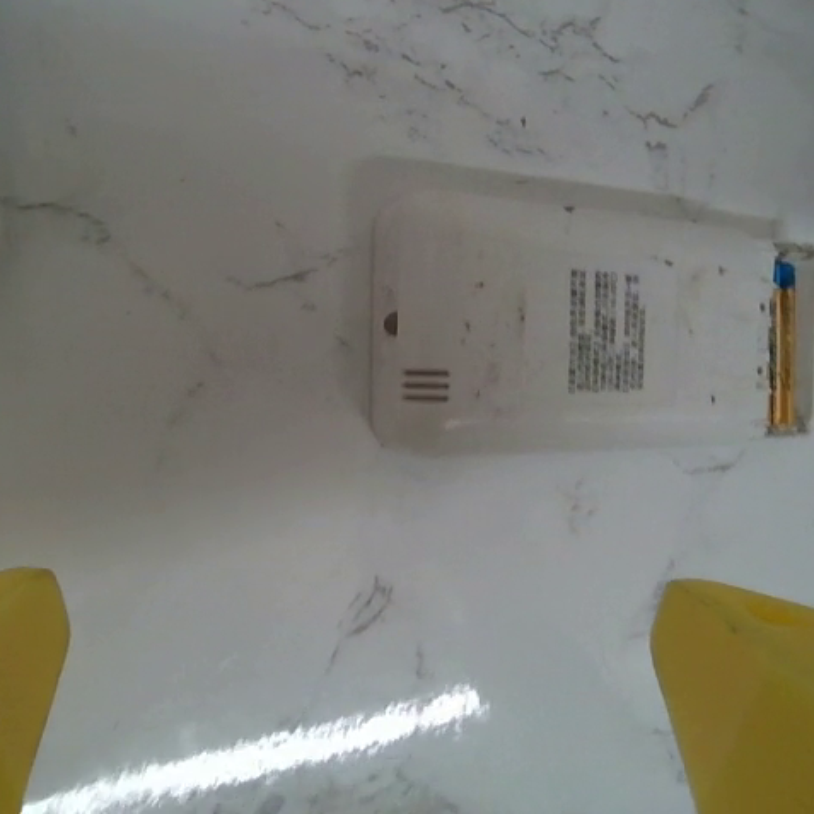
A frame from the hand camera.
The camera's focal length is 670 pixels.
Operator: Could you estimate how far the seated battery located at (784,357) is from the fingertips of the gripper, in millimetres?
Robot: ~135 mm.
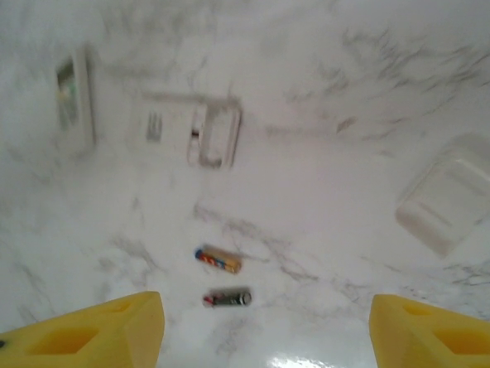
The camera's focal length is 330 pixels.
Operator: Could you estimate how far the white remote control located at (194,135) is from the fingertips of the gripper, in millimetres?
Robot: ~199 mm.
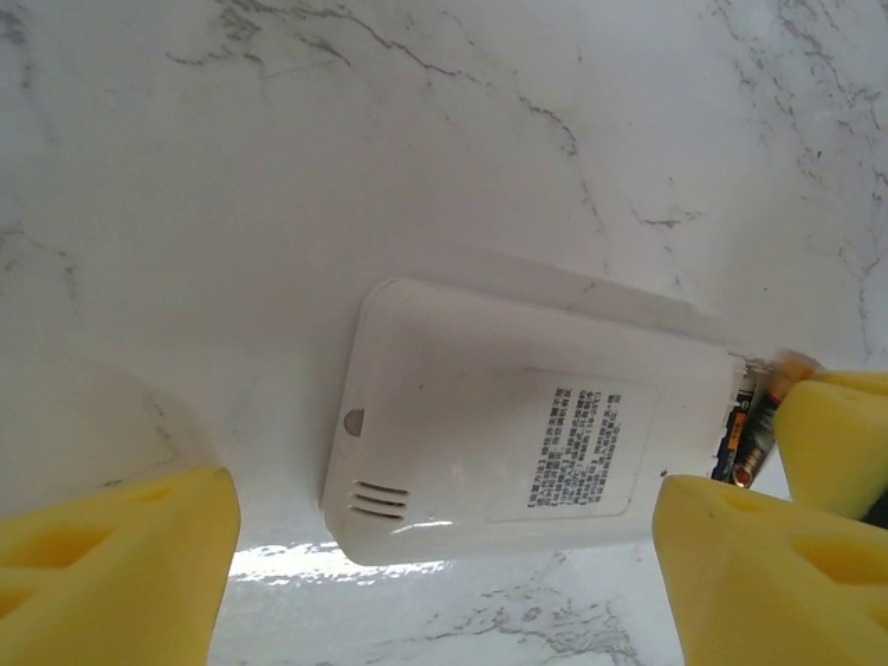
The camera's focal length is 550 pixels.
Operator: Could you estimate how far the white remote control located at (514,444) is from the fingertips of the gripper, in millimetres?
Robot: ~18 mm.
